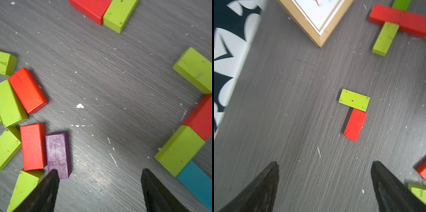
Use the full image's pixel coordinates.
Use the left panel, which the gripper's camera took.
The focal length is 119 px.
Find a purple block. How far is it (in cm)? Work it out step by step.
Pixel: (58, 152)
Endpoints: (46, 156), (69, 155)
Size in the image = sqrt((69 - 46)**2 + (156 - 155)**2) = 23 px
Real size ~ 3.1 cm
Depth = focal length * real size / size in the image = 119 * 3.1 / 23 = 16.0 cm
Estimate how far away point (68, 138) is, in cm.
17.3
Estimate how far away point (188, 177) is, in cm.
15.2
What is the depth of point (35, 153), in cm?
16.5
